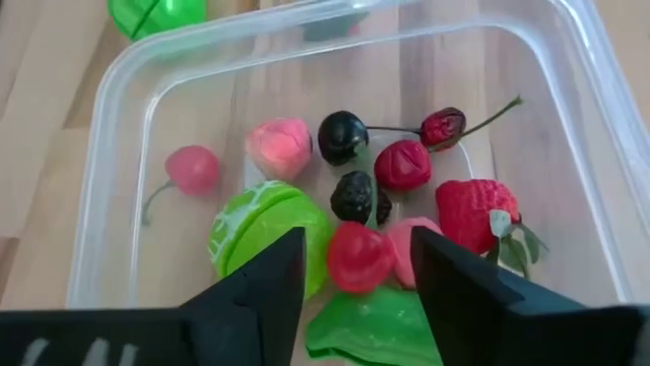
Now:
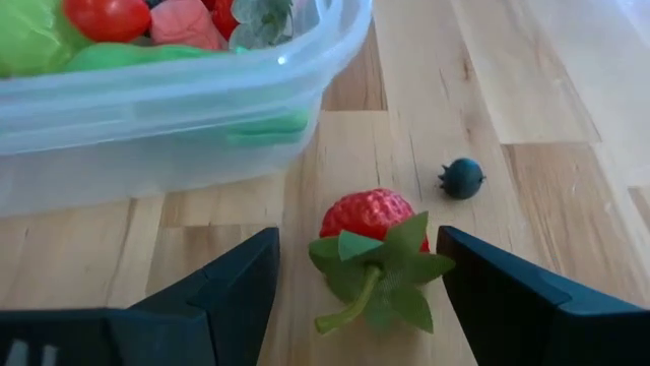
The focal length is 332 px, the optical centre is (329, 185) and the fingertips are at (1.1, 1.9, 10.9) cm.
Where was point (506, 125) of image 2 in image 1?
out of view
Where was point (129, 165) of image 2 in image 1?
out of view
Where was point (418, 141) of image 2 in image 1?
out of view
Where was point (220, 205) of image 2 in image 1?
out of view
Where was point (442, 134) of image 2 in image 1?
out of view
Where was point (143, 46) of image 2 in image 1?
[397, 289]
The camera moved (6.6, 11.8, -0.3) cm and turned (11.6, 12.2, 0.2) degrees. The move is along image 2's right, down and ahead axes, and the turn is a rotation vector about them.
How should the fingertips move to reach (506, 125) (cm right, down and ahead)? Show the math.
Match in image 1: out of view, so can't triangulate
Depth by eye ≈ 13.9 cm
Right of the camera = (x − centre x) × depth ÷ focal length = (506 − 329) × 13.9 ÷ 332 = 7.4 cm
Down from the camera = (y − centre y) × depth ÷ focal length = (125 − 185) × 13.9 ÷ 332 = -2.5 cm
Offset = (right, down, depth) − fingertips = (7.4, -2.5, 13.9) − (1.1, 1.9, 10.9) = (6.3, -4.4, 3.0) cm
Between the fingers? no
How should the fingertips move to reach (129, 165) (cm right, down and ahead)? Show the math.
Match in image 1: out of view, so can't triangulate
Depth by eye ≈ 12.0 cm
Right of the camera = (x − centre x) × depth ÷ focal length = (129 − 329) × 12.0 ÷ 332 = -7.2 cm
Down from the camera = (y − centre y) × depth ÷ focal length = (165 − 185) × 12.0 ÷ 332 = -0.7 cm
Offset = (right, down, depth) − fingertips = (-7.2, -0.7, 12.0) − (1.1, 1.9, 10.9) = (-8.3, -2.6, 1.1) cm
Between the fingers? no
